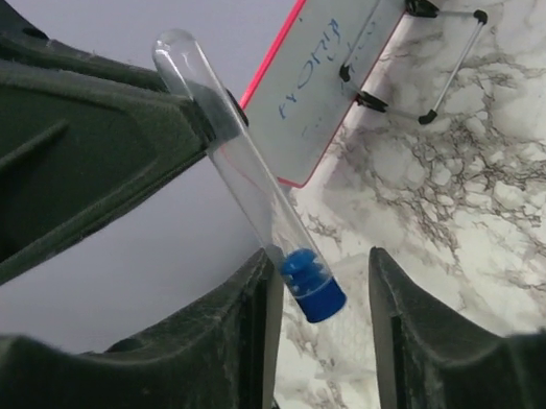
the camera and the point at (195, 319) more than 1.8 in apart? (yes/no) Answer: Yes
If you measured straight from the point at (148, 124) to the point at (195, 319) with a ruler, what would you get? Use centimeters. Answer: I'd say 5.0 cm.
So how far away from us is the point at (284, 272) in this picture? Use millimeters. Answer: Its depth is about 127 mm.
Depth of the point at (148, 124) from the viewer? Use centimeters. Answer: I'd estimate 11.4 cm.
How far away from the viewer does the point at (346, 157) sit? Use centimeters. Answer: It's 66.8 cm away.
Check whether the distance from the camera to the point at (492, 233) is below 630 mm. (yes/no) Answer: Yes
